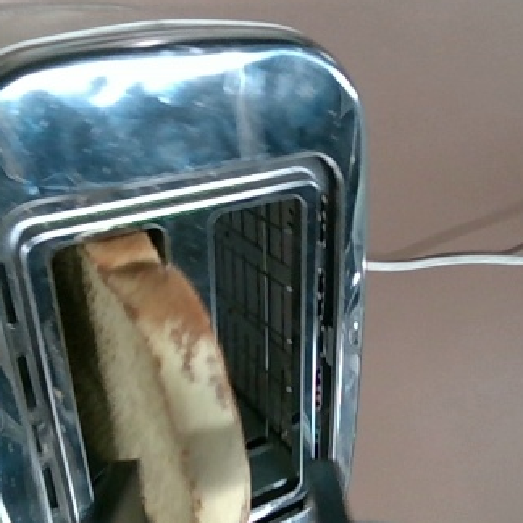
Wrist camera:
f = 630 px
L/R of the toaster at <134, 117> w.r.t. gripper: left
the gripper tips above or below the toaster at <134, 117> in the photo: below
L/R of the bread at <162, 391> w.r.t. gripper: left
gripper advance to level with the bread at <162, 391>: 1.8 centimetres
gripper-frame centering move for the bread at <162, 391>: left 1.9 centimetres; up 2.1 centimetres
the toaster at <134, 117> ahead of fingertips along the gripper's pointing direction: 2.6 centimetres
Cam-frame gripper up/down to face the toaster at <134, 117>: up
